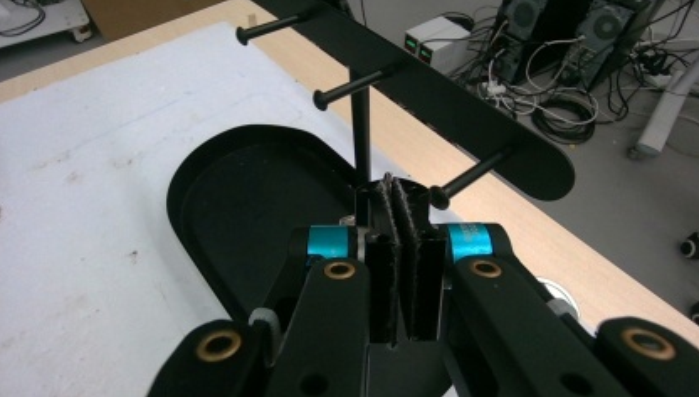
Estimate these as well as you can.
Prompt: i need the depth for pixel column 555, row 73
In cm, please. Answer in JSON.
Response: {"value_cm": 151}

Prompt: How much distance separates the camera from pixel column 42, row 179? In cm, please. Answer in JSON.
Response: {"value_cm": 37}

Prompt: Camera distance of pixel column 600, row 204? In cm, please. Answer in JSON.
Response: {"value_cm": 120}

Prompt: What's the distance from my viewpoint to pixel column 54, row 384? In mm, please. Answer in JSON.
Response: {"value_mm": 257}

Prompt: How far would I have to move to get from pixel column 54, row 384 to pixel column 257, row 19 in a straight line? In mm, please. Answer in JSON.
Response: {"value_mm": 520}

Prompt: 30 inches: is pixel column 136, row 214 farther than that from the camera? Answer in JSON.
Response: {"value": false}

